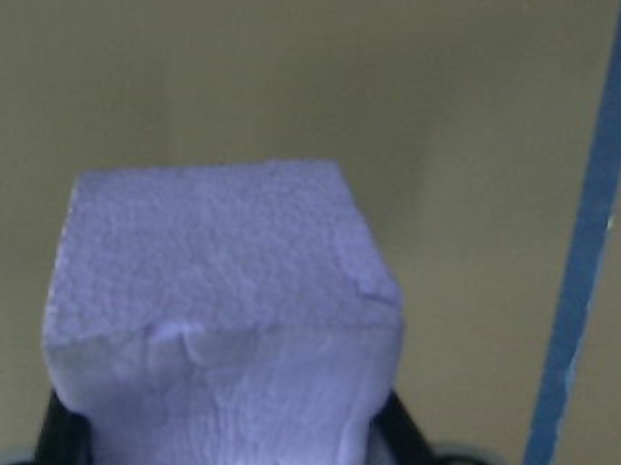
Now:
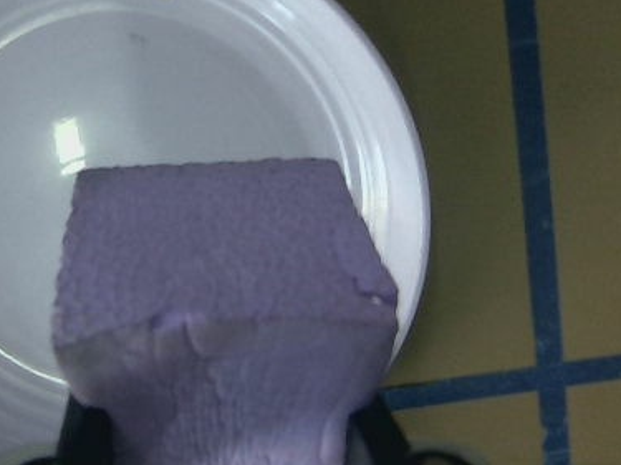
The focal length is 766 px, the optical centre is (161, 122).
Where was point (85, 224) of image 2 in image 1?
moved
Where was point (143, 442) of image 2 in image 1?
moved
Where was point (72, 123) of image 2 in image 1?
out of view
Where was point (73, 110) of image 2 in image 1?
out of view
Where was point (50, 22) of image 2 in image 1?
out of view
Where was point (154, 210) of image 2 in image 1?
moved
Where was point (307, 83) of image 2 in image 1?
out of view
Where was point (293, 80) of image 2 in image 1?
out of view
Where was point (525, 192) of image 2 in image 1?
out of view
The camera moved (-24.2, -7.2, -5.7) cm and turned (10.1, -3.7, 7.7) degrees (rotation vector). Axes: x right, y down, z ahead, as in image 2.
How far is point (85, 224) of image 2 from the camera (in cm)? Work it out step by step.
Match in image 1: it moved, so can't triangulate
Depth by eye ~ 16.0 cm
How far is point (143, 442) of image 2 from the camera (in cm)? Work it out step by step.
Match in image 1: it moved, so can't triangulate
Depth by eye ~ 13.6 cm
